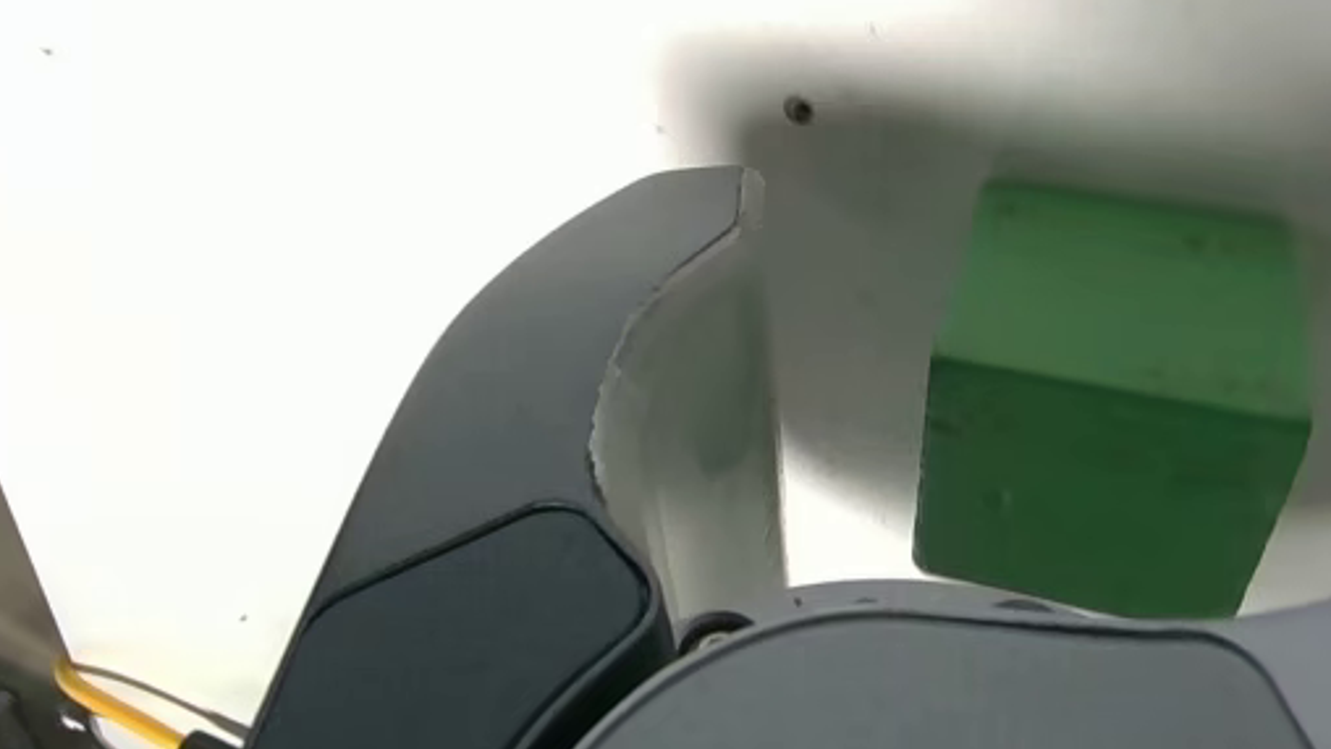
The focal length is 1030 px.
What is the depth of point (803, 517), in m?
0.202
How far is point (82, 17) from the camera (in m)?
0.186
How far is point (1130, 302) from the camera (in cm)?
12.0
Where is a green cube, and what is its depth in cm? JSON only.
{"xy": [1120, 365], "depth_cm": 11.1}
